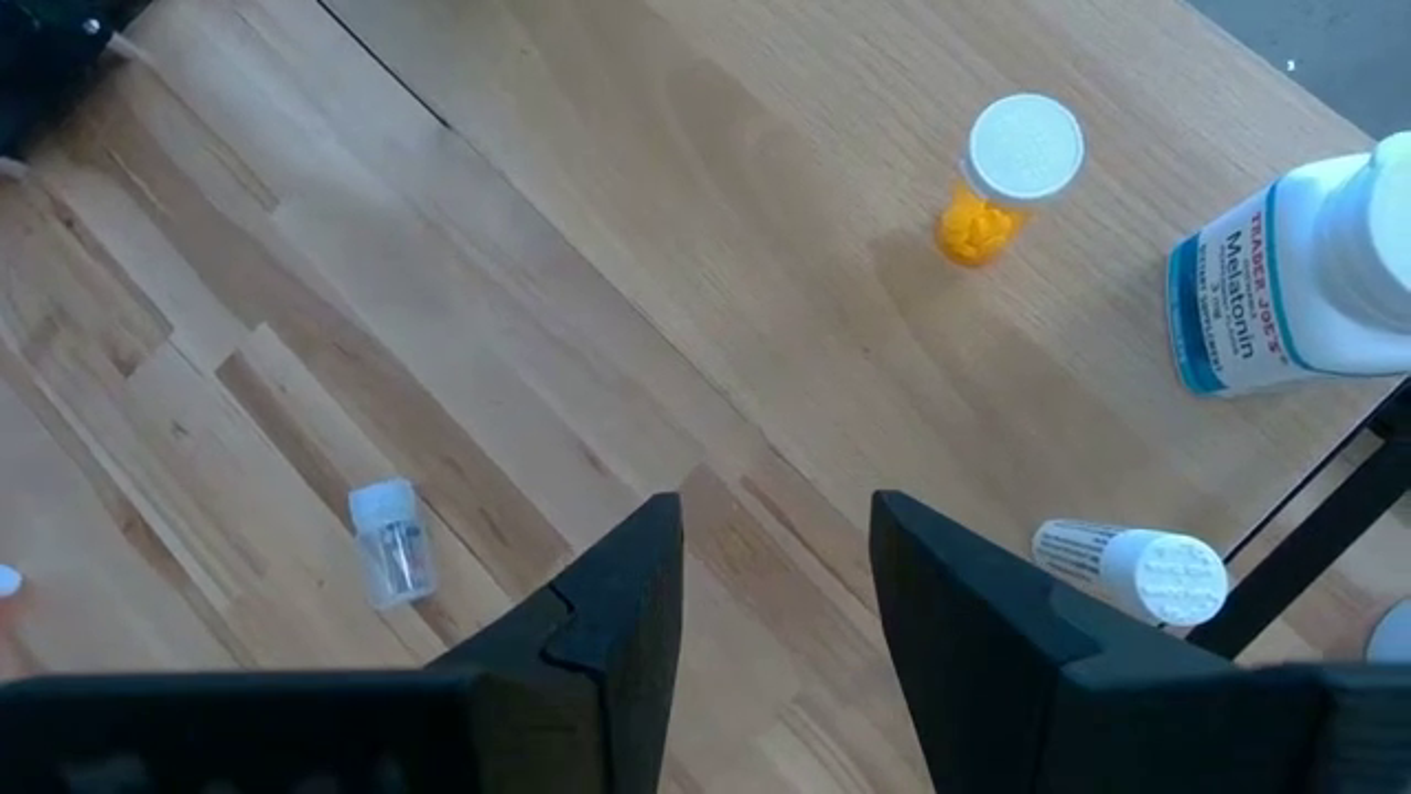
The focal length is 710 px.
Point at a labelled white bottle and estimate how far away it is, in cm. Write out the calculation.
Pixel: (1301, 279)
Edge pixels: (1282, 178), (1308, 379)
Size in pixels = √((1308 - 1282)² + (379 - 178)²) = 203 px
Actual size ≈ 4.7 cm
Depth = focal length × actual size / size in pixels = 710 × 4.7 / 203 = 16.4 cm
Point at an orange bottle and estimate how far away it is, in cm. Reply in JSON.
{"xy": [1004, 179], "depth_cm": 16.9}
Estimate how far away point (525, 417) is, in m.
0.395
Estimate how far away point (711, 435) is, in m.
0.382
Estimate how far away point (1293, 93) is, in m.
0.224
